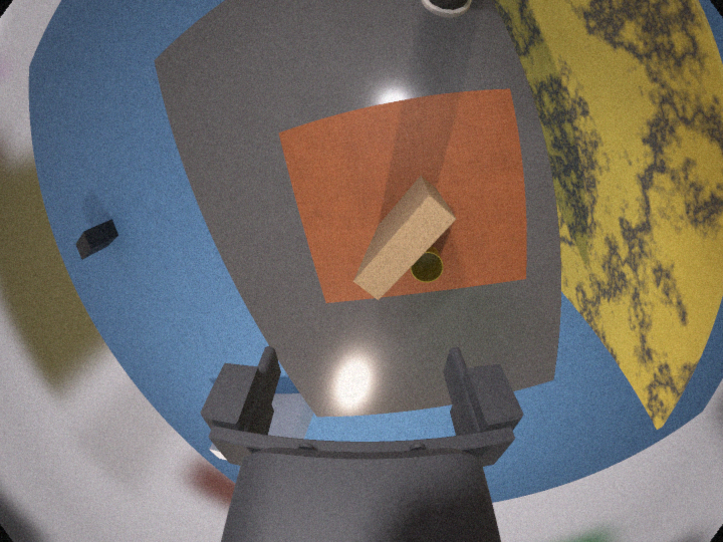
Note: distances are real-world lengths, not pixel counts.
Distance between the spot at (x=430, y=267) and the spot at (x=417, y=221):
27.4 centimetres
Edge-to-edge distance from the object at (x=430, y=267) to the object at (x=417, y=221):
4.3 centimetres
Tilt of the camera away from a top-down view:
27°
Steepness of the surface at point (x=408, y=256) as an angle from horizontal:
0°
